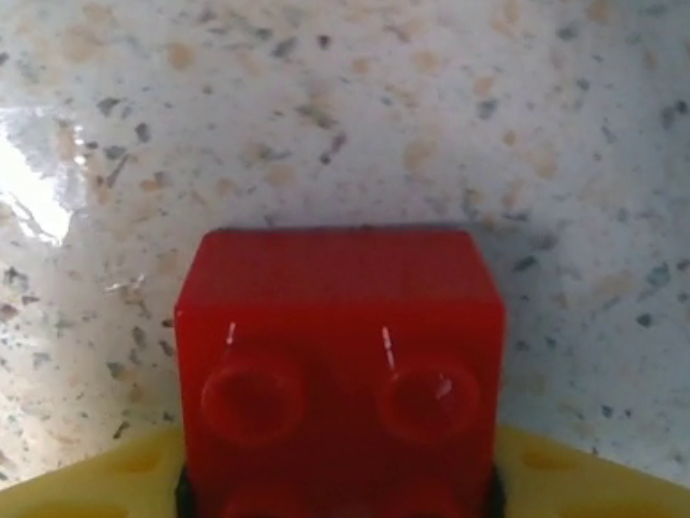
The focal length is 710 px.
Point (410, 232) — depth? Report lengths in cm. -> 8.4
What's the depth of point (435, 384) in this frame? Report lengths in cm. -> 7.2
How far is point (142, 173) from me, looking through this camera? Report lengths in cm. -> 7.9
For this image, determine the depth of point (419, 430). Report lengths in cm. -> 7.1
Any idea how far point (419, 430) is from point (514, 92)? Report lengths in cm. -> 3.9
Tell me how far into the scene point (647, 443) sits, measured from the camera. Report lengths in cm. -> 10.2
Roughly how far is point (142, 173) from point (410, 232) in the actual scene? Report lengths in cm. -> 3.2
